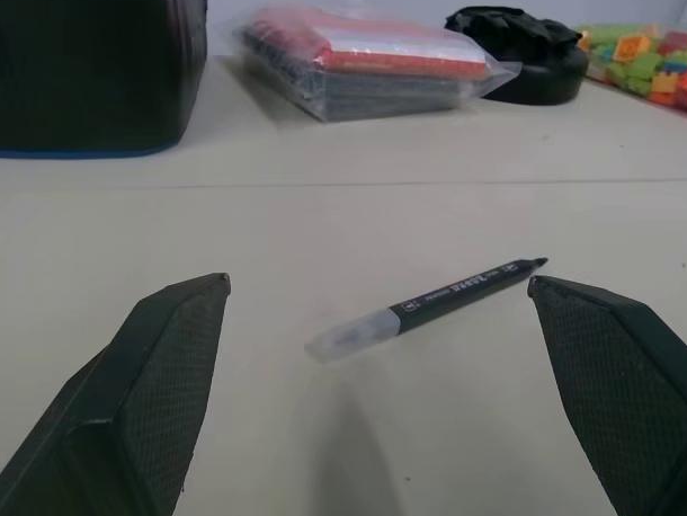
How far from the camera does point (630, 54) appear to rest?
22.75 inches

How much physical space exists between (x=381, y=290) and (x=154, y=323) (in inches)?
5.60

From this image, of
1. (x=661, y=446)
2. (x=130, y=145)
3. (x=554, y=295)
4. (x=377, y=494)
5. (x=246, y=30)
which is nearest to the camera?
(x=661, y=446)

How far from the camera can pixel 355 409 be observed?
5.92 inches

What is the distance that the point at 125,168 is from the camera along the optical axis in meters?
0.300

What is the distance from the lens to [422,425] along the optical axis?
14.5 centimetres

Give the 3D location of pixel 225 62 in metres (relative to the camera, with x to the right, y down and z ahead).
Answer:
(-0.150, -0.250, 0.564)

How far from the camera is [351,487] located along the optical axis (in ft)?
0.418

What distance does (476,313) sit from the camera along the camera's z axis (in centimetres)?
19.5

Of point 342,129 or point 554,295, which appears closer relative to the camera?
point 554,295

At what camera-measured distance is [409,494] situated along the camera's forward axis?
126 mm

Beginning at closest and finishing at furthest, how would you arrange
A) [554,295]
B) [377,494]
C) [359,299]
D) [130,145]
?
[554,295] → [377,494] → [359,299] → [130,145]

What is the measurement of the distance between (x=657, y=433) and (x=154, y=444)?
2.81 inches

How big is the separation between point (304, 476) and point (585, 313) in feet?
0.297

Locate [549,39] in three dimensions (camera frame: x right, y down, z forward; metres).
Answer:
(0.227, -0.241, 0.487)

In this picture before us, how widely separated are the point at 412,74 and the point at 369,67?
1.78 inches

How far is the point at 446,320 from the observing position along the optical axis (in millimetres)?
190

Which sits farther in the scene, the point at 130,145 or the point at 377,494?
the point at 130,145

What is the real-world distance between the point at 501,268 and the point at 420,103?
25.7 centimetres

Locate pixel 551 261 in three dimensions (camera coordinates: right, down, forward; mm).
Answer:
(110, 2, 236)

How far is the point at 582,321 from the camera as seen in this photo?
81 mm

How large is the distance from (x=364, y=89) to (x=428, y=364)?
0.287 metres

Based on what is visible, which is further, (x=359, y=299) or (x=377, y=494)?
(x=359, y=299)
